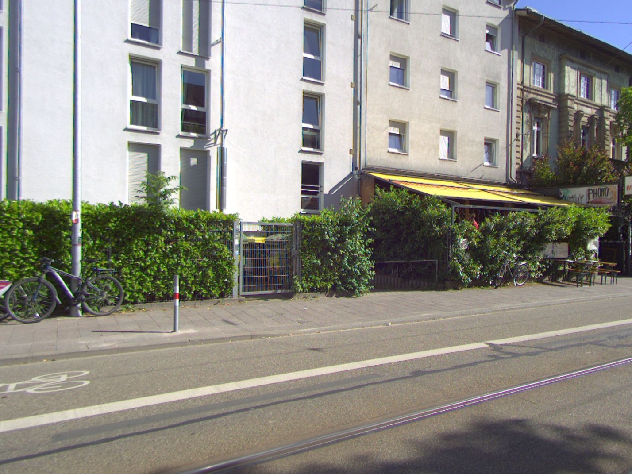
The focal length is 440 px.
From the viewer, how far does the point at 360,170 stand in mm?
17448

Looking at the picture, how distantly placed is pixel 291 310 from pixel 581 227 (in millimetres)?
12324

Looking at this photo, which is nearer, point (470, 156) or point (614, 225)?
point (614, 225)

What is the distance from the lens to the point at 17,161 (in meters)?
12.4

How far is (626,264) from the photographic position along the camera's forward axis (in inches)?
733

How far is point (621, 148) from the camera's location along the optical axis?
2574cm

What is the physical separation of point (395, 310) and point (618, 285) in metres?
9.74

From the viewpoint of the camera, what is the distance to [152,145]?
47.3ft

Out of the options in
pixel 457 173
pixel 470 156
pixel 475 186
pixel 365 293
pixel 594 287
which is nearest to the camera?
pixel 365 293

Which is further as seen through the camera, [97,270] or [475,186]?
[475,186]

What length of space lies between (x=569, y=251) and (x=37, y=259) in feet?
55.6

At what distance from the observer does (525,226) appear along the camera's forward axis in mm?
14379

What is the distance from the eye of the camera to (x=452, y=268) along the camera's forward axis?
43.6 ft

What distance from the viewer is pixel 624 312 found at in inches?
354

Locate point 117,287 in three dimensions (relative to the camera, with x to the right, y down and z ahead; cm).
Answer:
(-366, 88, 808)

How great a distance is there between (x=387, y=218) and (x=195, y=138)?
706 centimetres

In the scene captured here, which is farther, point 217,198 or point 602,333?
point 217,198

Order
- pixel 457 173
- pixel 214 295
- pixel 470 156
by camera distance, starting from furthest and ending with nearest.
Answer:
pixel 470 156, pixel 457 173, pixel 214 295

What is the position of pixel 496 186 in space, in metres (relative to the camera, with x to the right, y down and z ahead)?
(8.81, -2.37, 21.11)

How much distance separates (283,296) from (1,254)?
5524mm

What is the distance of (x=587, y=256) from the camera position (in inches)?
634

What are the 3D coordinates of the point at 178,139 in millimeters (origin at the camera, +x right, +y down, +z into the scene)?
(-4619, -3155, 14623)

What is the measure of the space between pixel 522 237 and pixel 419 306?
6900 mm
